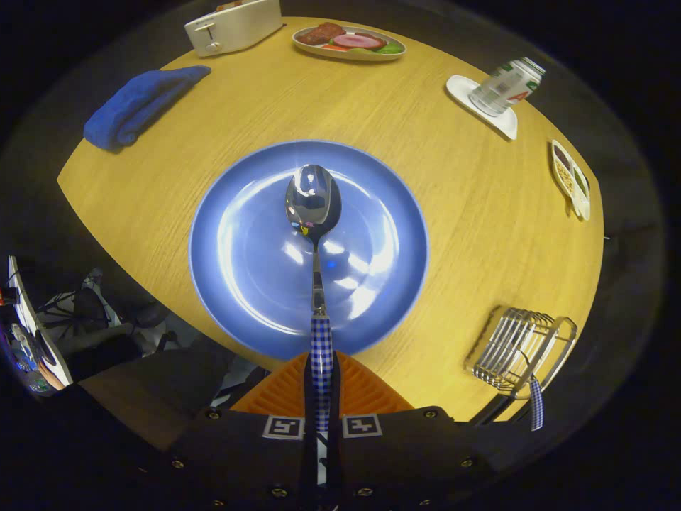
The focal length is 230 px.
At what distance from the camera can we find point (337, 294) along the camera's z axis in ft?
0.674

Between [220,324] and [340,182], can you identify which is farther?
[340,182]

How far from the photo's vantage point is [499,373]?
17.0 cm

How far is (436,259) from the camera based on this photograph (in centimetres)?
22.4

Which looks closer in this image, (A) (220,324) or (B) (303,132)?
(A) (220,324)

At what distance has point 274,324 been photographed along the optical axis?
0.641ft

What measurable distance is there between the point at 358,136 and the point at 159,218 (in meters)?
0.243

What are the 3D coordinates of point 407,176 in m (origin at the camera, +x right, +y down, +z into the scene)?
(0.071, -0.095, 0.225)

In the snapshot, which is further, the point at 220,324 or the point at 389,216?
the point at 389,216

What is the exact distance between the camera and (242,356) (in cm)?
20.1

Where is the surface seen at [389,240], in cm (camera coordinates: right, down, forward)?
(4.4, -1.6, 20.9)

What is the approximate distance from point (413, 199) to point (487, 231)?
0.116 meters

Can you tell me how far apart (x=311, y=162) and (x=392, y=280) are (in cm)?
14.5

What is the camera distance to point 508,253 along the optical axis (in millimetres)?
234

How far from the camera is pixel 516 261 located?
23.5cm

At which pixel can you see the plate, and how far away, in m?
[247,284], 0.196 m

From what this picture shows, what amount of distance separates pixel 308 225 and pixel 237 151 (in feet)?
0.456

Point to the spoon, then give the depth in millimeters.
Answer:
(313, 202), 167 millimeters

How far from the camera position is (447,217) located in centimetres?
22.7
